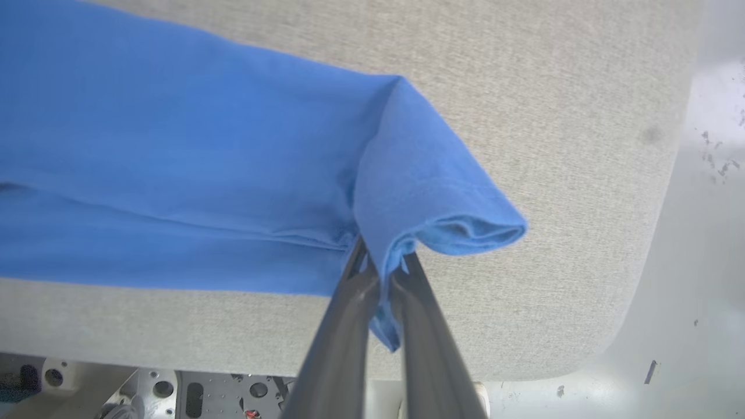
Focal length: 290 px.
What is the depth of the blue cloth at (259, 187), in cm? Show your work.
Real size ≈ 13.4 cm
Opposite edges: (255, 291), (265, 49)
Size in pixels = √((265 - 255)² + (291 - 49)²) = 242 px
Distance from the camera = focal length · real size / size in pixels = 290 · 13.4 / 242 = 16.1 cm
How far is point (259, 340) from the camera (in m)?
0.185
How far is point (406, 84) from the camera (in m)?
0.156
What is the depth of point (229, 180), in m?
0.155
